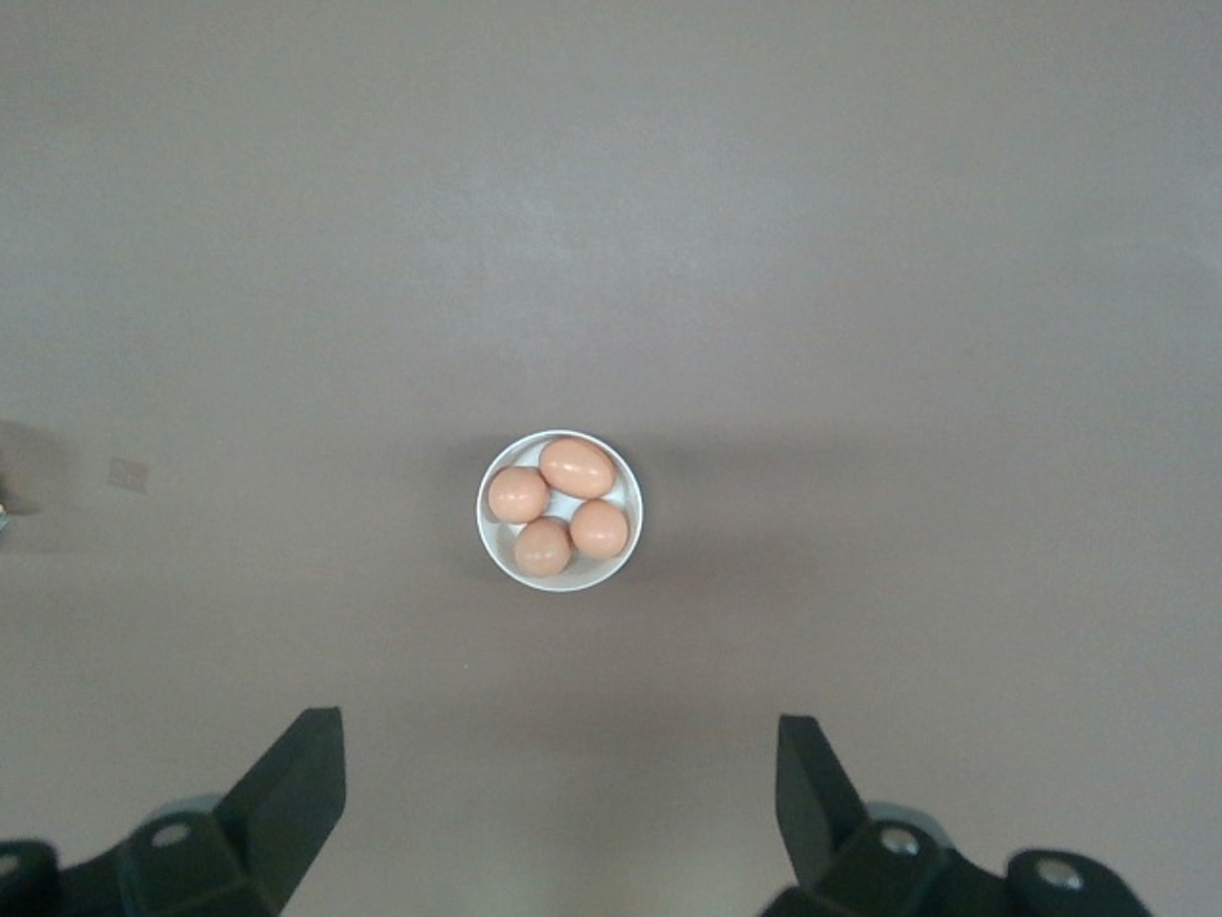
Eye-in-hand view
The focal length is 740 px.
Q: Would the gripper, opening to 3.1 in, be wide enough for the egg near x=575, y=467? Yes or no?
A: yes
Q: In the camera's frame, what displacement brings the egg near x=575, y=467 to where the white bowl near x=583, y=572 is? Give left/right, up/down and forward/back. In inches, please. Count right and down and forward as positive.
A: +0.2, +3.1, +1.0
